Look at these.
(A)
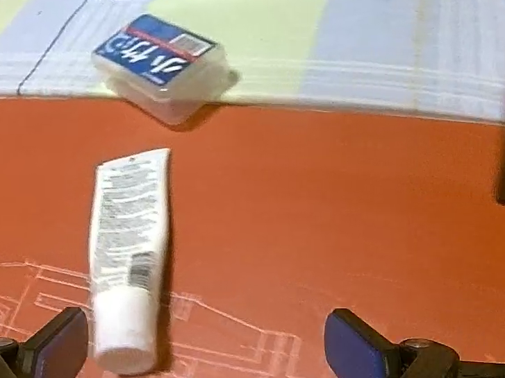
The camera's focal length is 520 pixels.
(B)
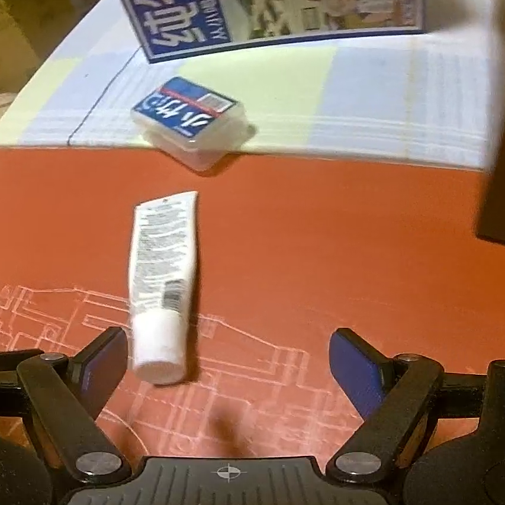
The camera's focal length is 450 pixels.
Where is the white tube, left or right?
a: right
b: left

b

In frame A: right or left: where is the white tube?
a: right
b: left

b

